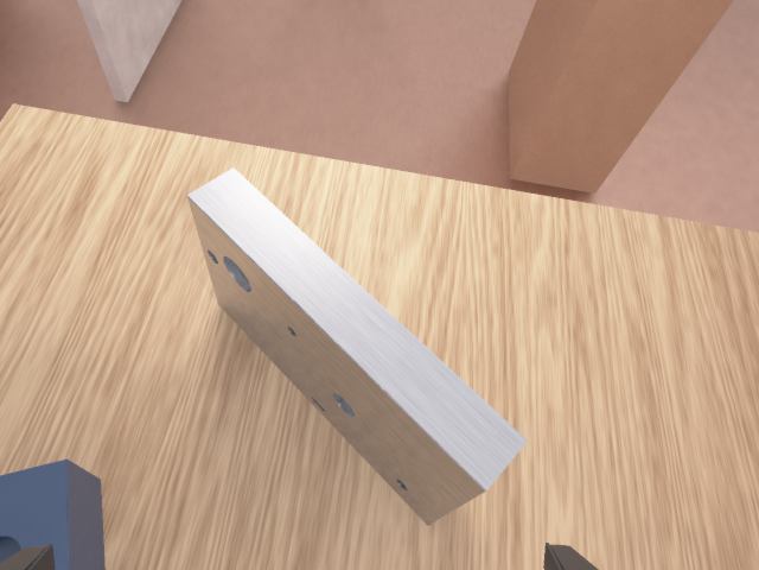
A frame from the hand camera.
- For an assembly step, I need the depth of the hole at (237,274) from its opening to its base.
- 0.5 cm
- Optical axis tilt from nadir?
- 31°
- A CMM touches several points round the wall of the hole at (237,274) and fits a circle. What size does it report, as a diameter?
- 2.4 cm
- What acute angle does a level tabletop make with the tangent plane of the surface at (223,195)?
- 0°
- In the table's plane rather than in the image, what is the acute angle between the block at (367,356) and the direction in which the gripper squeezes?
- 45°
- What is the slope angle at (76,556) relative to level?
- 90°
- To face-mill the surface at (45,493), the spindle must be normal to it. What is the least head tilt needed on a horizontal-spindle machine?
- 90°
